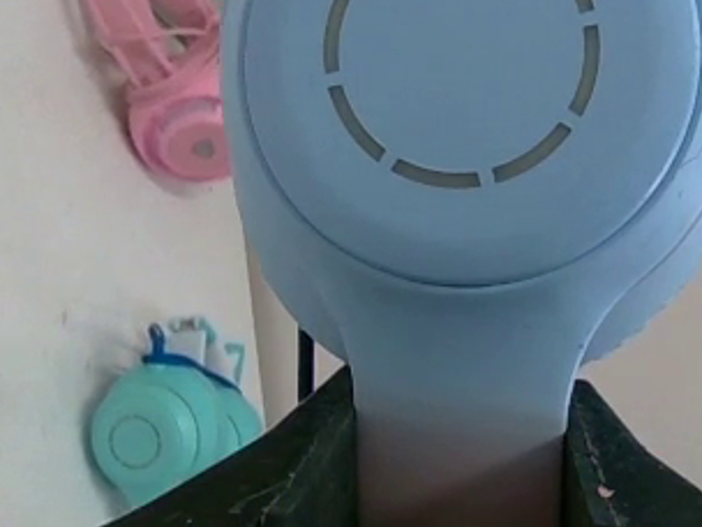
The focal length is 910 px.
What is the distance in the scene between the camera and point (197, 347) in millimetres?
637

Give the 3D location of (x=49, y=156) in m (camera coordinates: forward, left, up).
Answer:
(0.630, 0.193, 0.069)

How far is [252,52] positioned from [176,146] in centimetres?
61.6

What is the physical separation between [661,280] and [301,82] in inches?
2.05

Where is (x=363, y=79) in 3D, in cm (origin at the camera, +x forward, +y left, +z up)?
(11.1, -0.2, 2.2)

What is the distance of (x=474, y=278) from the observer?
0.110 metres

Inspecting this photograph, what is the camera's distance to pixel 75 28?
0.695m

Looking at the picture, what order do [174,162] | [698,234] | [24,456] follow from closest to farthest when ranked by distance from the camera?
[698,234]
[24,456]
[174,162]

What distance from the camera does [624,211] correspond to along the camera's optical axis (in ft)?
0.343

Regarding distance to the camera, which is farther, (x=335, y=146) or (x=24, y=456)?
(x=24, y=456)

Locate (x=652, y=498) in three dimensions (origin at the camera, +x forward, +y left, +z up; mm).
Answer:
(88, -31, -24)

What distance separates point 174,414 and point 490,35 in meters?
0.495

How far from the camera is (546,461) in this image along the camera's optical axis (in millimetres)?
116

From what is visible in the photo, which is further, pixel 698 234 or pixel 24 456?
pixel 24 456

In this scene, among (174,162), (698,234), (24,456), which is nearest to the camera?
(698,234)

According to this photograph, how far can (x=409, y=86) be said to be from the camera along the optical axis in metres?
0.110

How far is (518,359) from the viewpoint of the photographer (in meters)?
0.114

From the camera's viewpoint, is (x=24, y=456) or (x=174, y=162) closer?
(x=24, y=456)

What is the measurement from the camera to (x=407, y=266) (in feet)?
0.367

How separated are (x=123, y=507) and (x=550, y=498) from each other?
21.20 inches

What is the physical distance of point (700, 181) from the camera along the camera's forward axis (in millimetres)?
105

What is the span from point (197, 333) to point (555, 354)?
1.798 ft
